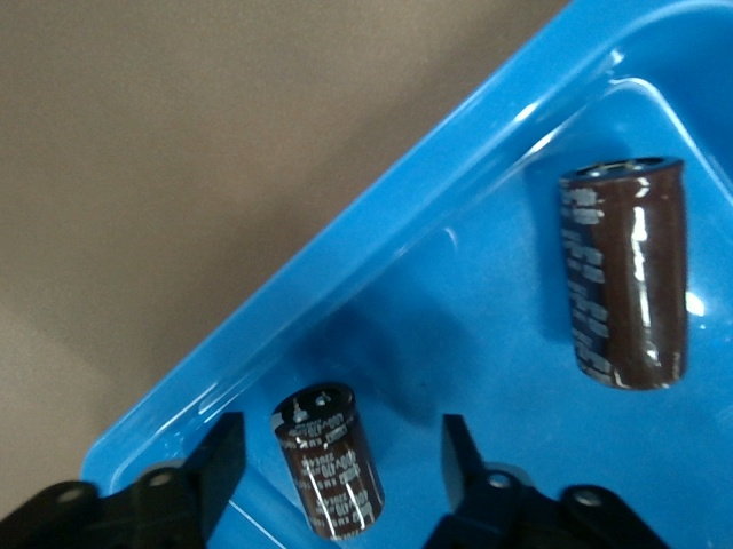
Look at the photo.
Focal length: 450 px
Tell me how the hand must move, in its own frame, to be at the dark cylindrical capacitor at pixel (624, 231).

right by 7.5 centimeters, up by 7.9 centimeters, back by 4.5 centimeters

